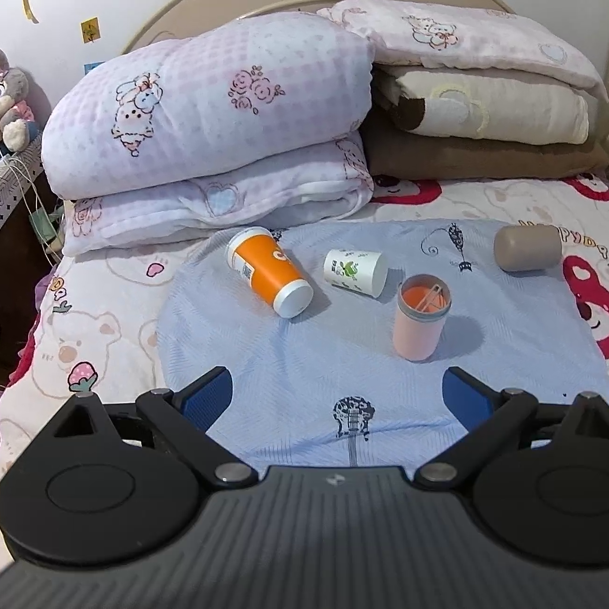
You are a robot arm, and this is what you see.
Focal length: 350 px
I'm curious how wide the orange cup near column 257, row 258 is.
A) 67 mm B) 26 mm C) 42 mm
A
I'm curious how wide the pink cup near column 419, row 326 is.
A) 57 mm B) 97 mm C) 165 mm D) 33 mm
A
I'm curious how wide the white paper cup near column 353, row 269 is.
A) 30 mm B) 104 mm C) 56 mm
C
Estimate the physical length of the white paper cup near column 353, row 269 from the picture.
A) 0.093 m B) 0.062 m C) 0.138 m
A
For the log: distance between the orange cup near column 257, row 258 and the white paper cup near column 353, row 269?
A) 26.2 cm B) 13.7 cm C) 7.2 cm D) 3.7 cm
B
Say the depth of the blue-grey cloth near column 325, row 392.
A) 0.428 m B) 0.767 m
A
